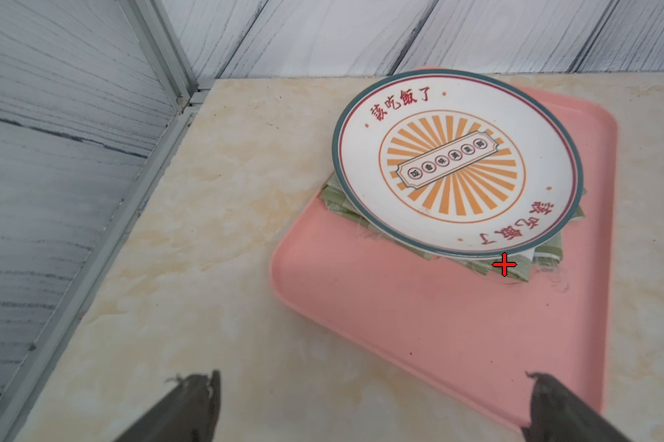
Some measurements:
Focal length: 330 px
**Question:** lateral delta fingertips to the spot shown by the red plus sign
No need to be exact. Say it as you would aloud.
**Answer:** right by ten centimetres

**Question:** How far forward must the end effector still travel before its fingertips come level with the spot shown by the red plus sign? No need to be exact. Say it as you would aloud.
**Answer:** twelve centimetres

